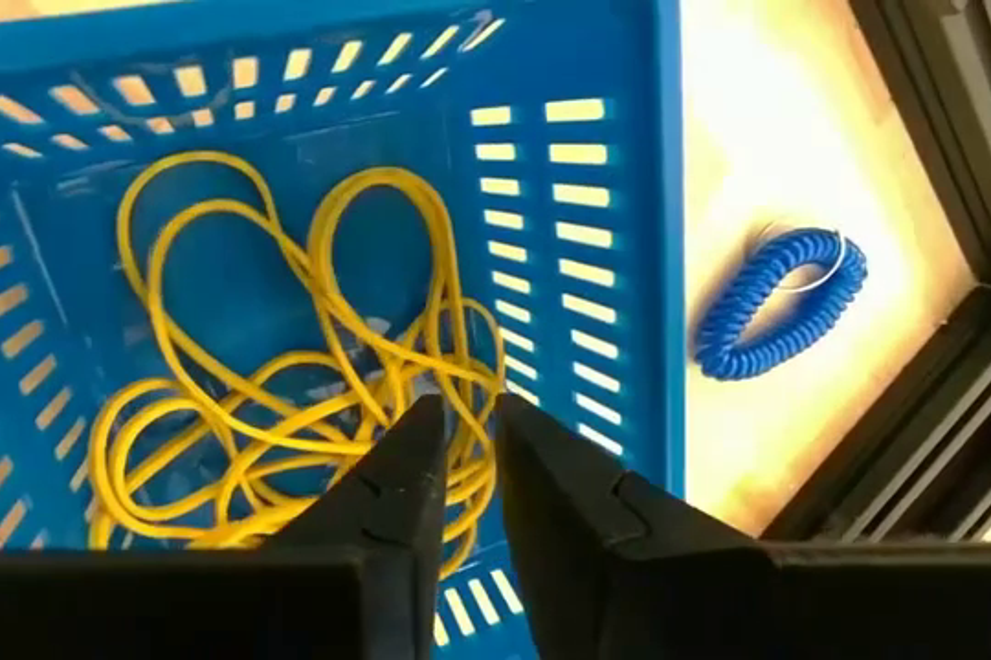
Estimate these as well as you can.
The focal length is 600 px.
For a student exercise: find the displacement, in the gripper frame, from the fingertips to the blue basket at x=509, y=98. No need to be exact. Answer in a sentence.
0 centimetres right, 6 centimetres up and 2 centimetres forward to get there.
